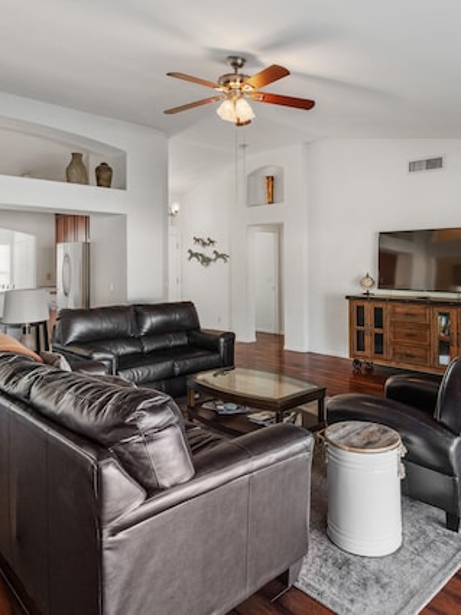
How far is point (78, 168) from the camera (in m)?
5.562
